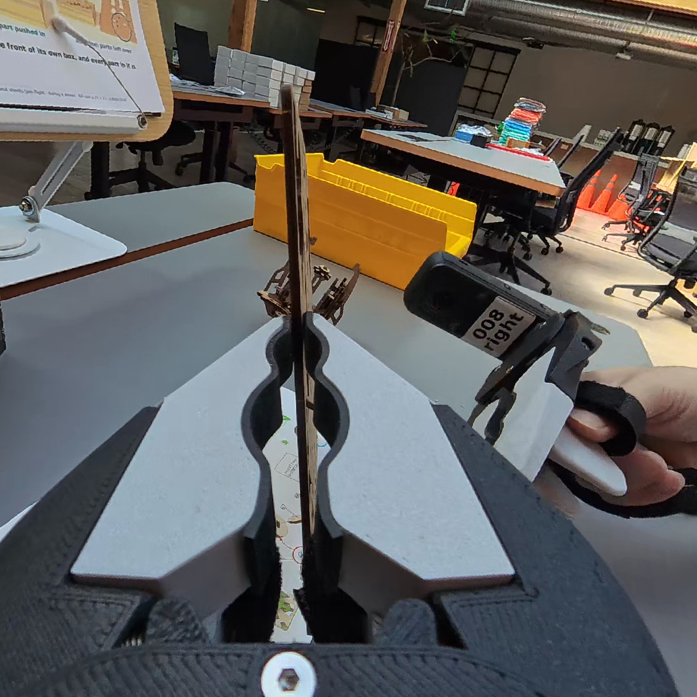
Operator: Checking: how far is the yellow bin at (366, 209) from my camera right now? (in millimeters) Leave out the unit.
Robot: 597
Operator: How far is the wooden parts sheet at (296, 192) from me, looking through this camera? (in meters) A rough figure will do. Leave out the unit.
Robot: 0.12
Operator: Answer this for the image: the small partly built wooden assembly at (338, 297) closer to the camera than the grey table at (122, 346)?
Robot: nope
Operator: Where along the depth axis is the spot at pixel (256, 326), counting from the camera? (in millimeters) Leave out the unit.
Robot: 438
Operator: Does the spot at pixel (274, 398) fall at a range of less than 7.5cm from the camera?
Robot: nope
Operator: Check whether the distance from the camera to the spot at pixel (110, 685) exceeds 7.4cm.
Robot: nope
